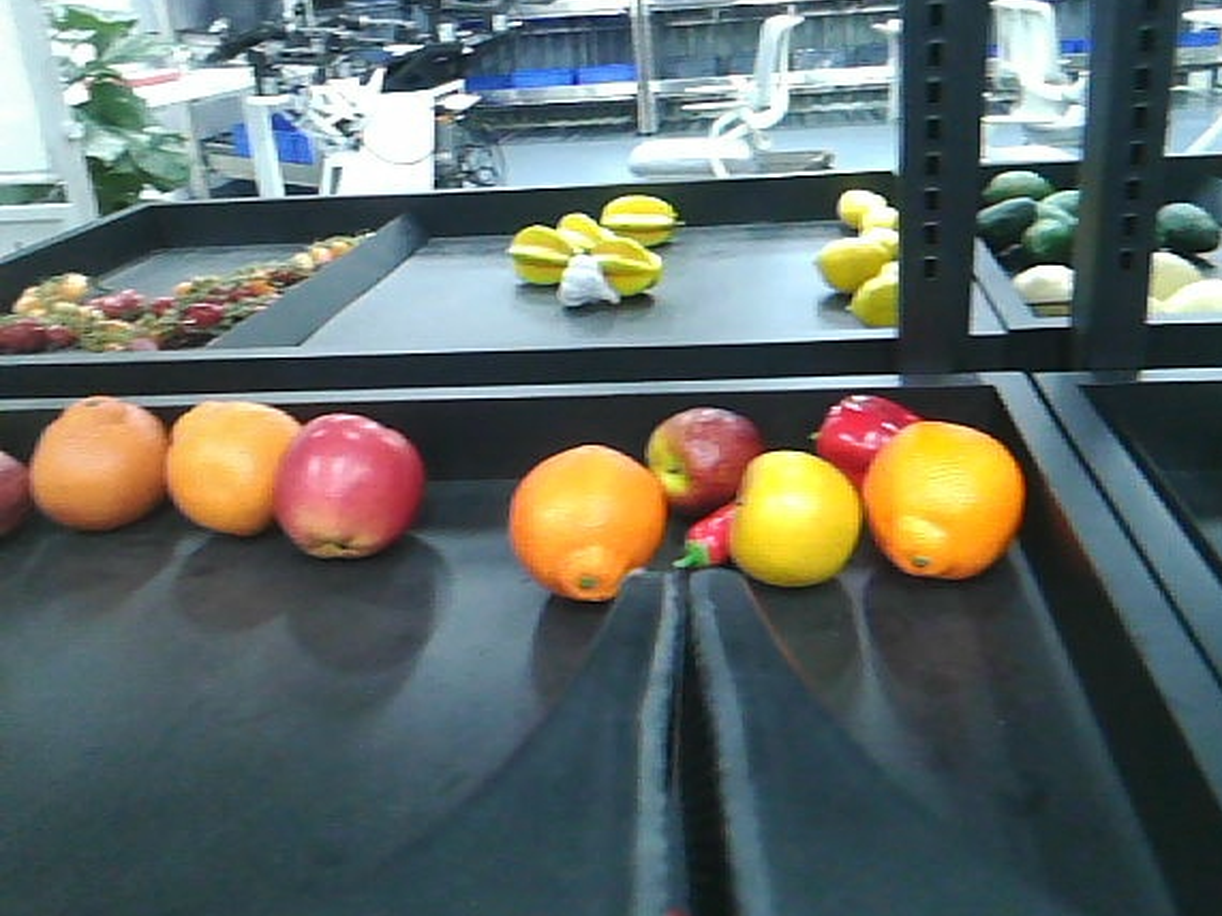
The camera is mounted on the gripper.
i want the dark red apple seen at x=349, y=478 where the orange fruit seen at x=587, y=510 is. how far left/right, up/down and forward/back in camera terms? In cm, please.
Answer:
right: 15.8 centimeters; down: 1.4 centimeters; back: 6.3 centimeters
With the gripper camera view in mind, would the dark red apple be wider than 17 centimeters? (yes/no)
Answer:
no
